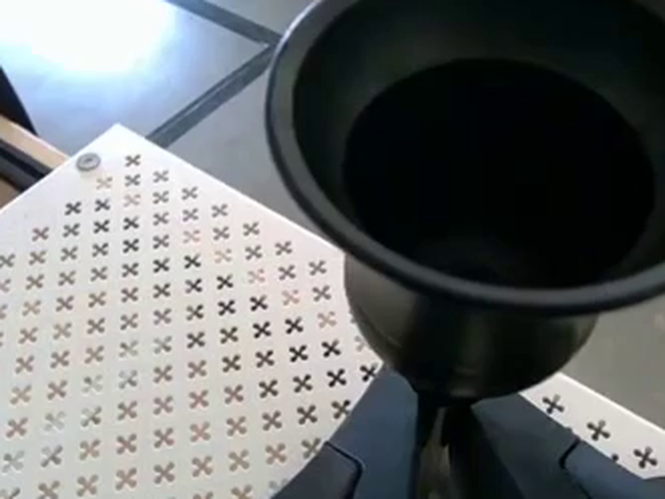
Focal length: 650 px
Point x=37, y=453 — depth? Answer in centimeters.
19.8 centimeters

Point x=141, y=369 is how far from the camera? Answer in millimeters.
214 millimeters

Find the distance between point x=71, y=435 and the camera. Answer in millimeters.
201 millimeters

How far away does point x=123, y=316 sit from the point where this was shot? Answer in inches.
8.9 inches

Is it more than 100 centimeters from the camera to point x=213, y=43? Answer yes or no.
Yes

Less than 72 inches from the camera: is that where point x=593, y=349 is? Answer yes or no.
Yes

